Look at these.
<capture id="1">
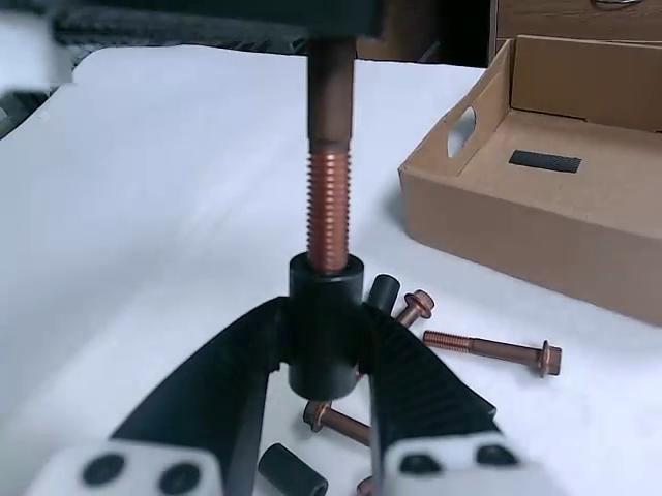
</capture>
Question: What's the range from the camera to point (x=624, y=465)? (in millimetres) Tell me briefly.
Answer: I'd say 215mm.

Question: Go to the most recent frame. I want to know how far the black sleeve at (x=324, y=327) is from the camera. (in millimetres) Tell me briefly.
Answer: Depth: 127mm.

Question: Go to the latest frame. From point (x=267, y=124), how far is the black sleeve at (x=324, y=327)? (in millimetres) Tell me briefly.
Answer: That's roughly 415mm.

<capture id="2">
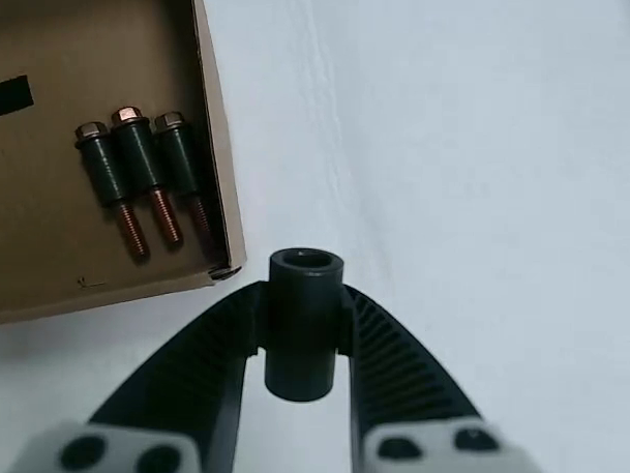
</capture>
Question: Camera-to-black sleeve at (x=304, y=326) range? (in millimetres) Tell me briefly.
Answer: Looks like 128mm.

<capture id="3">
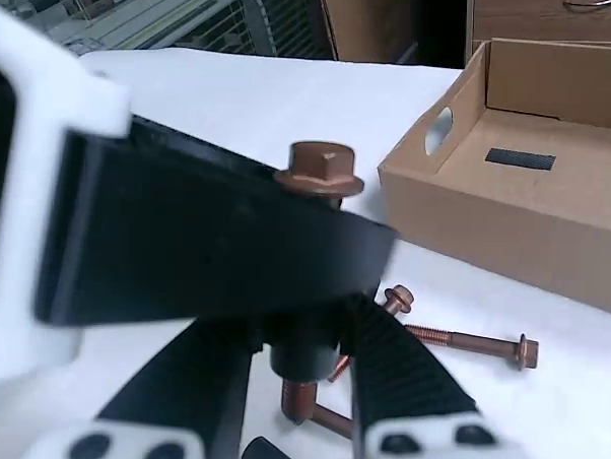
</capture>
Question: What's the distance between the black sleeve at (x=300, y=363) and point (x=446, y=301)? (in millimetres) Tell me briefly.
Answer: Looks like 186mm.

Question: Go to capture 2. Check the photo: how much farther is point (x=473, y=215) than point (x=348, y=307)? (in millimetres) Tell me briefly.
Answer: Approximately 115mm.

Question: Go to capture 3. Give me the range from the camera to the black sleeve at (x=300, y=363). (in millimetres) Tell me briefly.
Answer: Depth: 130mm.

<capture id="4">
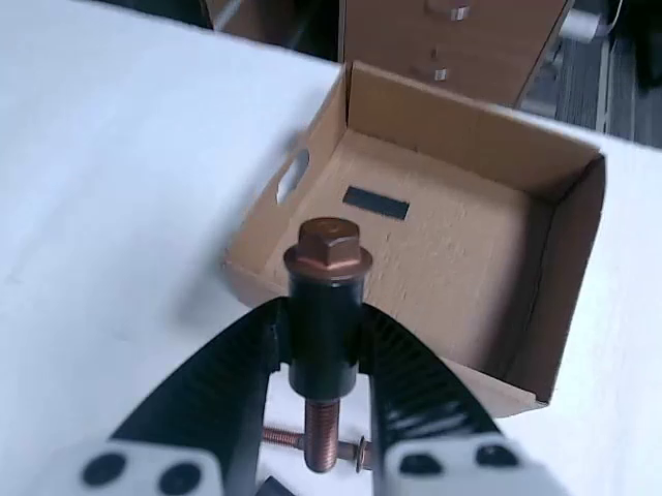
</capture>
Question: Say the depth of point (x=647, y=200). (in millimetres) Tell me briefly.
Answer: The camera is 375mm from point (x=647, y=200).

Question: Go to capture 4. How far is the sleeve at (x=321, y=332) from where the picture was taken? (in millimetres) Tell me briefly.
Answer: The sleeve at (x=321, y=332) sits about 127mm away.

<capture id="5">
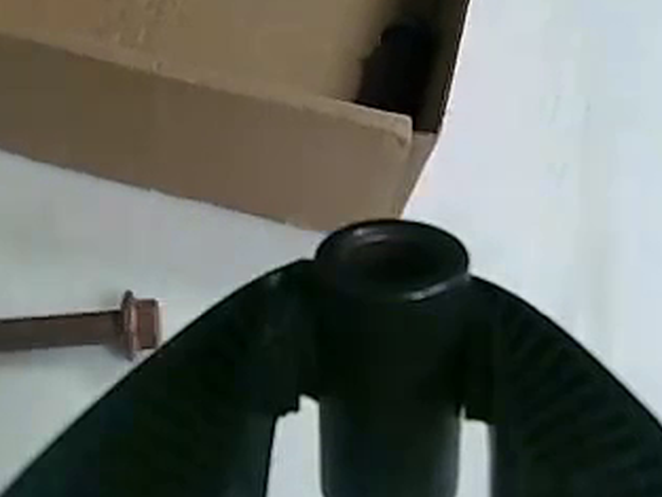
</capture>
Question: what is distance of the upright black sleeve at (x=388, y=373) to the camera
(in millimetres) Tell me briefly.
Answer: The depth is 127mm.

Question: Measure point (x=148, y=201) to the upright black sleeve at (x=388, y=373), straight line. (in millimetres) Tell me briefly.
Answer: About 208mm, straight-line.

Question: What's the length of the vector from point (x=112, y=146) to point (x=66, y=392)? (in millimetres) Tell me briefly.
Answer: About 74mm.

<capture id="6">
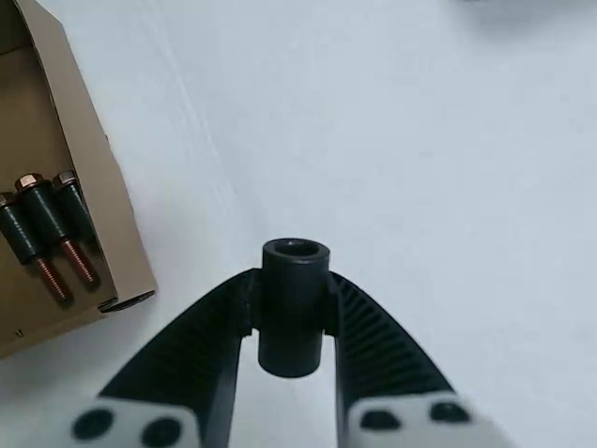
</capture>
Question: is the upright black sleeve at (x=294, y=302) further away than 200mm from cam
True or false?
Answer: False.

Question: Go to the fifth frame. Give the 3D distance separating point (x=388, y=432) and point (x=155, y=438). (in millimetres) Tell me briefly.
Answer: I get 40mm.

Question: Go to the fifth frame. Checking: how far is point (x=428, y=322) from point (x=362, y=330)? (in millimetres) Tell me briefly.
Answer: Close to 9mm.

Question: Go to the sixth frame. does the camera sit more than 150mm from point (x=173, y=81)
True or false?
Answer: True.

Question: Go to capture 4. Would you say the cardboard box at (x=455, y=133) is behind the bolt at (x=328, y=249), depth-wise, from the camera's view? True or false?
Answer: True.

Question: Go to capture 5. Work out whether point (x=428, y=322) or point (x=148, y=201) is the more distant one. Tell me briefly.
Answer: I think point (x=148, y=201).

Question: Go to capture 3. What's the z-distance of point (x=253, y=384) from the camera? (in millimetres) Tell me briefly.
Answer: It's 280mm away.

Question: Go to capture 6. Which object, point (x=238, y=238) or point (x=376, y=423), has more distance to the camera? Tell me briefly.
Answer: Point (x=238, y=238), it's more distant.

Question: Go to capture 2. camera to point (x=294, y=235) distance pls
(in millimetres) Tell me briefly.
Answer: 250mm or so.

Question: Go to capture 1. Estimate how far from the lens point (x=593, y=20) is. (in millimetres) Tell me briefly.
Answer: Point (x=593, y=20) sits about 1099mm away.

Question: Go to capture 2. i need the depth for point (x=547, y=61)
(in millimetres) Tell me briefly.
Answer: 243mm from the camera.

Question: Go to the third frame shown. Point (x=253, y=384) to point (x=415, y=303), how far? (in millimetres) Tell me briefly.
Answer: Roughly 115mm in a straight line.

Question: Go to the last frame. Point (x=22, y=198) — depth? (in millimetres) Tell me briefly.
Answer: Around 250mm.

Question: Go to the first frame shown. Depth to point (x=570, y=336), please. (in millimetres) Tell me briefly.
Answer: Point (x=570, y=336) sits about 265mm away.

